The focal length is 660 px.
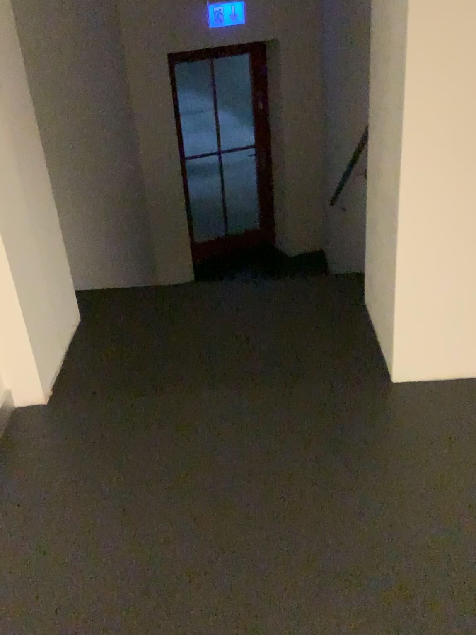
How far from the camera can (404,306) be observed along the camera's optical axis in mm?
2141

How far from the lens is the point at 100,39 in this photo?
4477 millimetres

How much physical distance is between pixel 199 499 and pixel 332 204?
2.77 meters

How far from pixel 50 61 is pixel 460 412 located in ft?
8.39

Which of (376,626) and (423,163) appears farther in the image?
(423,163)

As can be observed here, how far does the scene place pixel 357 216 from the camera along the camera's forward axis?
14.0ft

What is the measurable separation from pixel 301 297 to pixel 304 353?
41cm

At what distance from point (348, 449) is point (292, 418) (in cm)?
23

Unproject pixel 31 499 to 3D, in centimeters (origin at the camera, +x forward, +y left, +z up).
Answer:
(198, 61, -53)

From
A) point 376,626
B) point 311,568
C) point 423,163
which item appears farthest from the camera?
point 423,163

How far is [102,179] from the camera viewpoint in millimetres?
4291

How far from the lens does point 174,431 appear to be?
7.21ft

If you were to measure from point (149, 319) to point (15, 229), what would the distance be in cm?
85

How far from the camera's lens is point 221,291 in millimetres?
2999

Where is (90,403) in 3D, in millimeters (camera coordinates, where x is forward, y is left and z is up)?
(2367, 521, -301)

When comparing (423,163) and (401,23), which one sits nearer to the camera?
(401,23)

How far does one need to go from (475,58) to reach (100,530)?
1.65m

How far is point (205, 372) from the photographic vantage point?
247 centimetres

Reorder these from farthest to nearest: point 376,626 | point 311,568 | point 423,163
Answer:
point 423,163 → point 311,568 → point 376,626

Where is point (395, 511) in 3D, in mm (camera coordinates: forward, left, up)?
(1834, -429, -529)

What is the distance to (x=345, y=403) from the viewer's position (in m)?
2.25

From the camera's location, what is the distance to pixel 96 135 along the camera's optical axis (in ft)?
13.5

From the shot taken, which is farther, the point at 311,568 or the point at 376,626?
the point at 311,568
